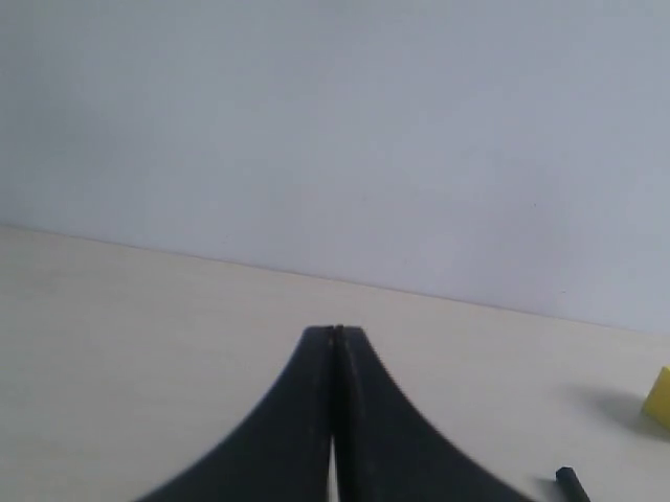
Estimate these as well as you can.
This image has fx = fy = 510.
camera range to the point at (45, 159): 61.5 cm
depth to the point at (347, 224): 67.5 cm
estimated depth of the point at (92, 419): 38.1 cm
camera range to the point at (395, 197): 66.4 cm
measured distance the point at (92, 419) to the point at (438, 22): 51.1 cm
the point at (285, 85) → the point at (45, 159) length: 29.8 cm
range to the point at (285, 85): 59.5 cm
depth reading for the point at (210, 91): 59.4 cm
